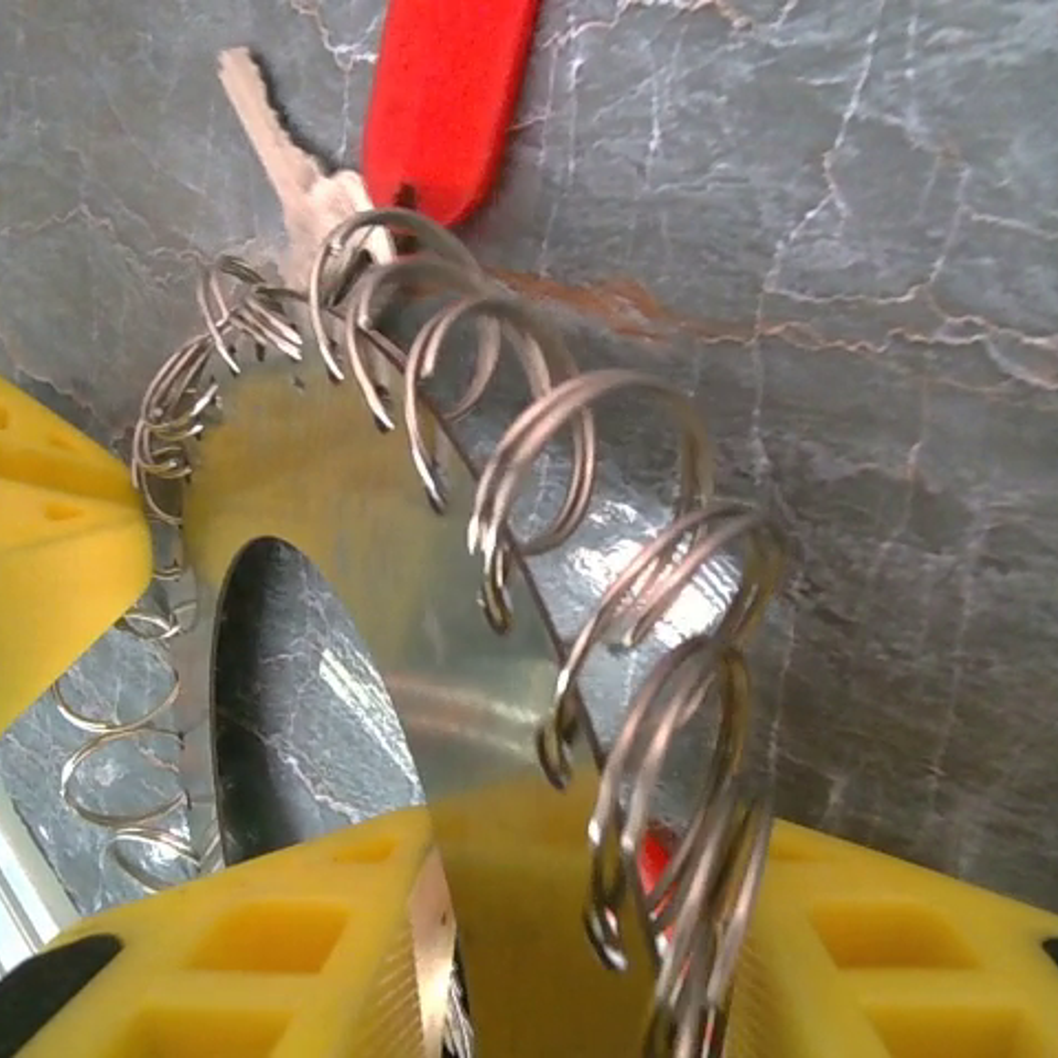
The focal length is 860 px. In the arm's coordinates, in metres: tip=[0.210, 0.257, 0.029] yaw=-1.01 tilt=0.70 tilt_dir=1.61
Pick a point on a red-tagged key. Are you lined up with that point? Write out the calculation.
Red-tagged key: at (450, 60)
Spot straight below the gripper: (578, 846)
Error right in the image ≈ -0.025 m
Error up in the image ≈ 0.089 m
Image right, in the arm's axes = (cos(yaw), sin(yaw)) = (cos(-1.01), sin(-1.01)) = (0.532, -0.847)
Image up, in the arm's axes = (-sin(yaw), cos(yaw)) = (0.847, 0.532)
Move = error right · image right + error up · image up = -0.025 · (0.532, -0.847) + 0.089 · (0.847, 0.532) = (0.062, 0.069) m
Target = tip + move = (0.210, 0.257) + (0.062, 0.069) = (0.272, 0.326) m
Length of the move = √(0.062² + 0.069²) = 0.093 m
Lined up (within 0.02 m)? 0.093 ≥ 0.02, so no
